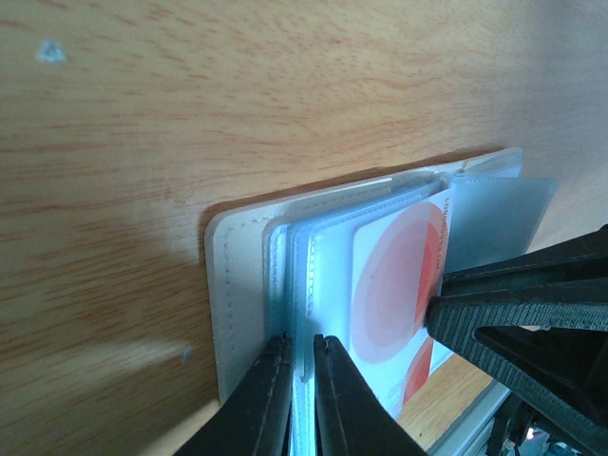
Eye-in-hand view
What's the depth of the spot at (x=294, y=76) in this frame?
~0.080 meters
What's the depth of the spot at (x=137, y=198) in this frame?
~0.065 meters
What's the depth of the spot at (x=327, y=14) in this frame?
~0.081 meters
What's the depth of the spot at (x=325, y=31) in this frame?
~0.082 meters
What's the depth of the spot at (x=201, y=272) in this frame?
~0.078 meters
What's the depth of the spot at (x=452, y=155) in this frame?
~0.137 meters
